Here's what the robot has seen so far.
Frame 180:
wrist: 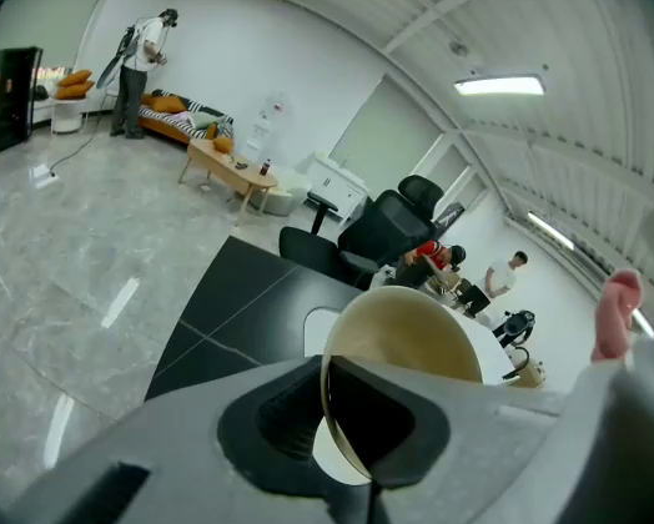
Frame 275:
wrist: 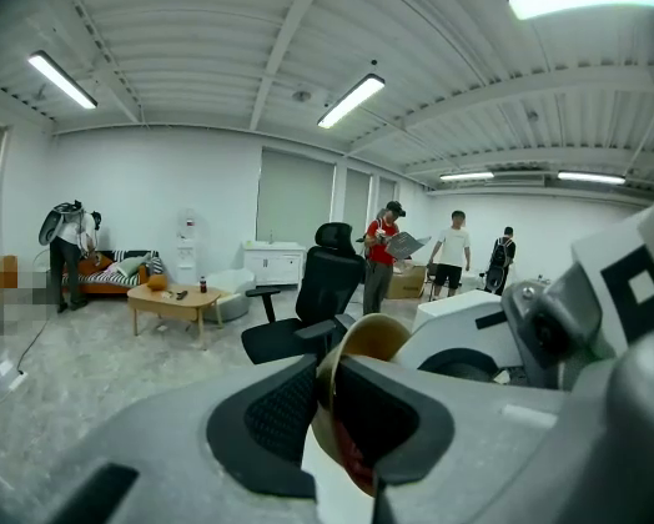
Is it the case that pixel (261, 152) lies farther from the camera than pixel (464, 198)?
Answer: no
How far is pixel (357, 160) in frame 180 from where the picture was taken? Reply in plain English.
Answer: Looks like 3.04 metres.
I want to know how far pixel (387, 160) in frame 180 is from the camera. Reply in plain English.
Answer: Somewhere near 3.10 metres.
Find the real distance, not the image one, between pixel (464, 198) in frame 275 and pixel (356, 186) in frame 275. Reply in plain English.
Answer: It's about 2.99 metres.
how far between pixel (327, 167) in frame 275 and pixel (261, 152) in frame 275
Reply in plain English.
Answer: roughly 1.38 metres
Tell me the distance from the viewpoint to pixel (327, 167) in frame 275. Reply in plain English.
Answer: The depth is 3.69 metres.
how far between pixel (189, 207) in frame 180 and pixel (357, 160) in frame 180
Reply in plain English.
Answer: That's roughly 2.72 metres.
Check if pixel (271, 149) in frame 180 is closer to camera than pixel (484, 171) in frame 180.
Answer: yes
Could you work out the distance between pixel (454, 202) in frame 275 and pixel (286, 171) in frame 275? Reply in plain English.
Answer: Close to 4.43 metres.
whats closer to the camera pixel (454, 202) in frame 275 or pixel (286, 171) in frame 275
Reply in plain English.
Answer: Pixel (286, 171) in frame 275 sits closer.
